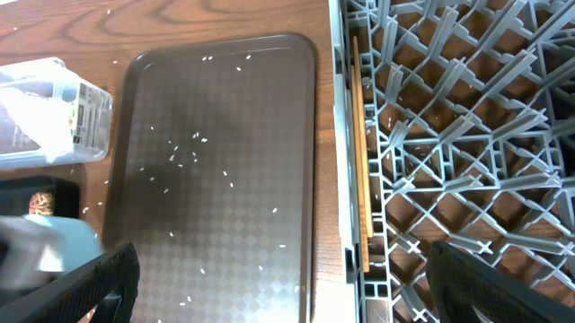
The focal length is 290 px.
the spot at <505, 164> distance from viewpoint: 29.8 cm
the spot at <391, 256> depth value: 32.2 cm
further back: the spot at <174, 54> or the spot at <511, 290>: The spot at <174, 54>
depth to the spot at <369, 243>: 32.3 cm
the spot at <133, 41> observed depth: 47.8 cm
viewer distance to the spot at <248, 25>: 42.8 cm
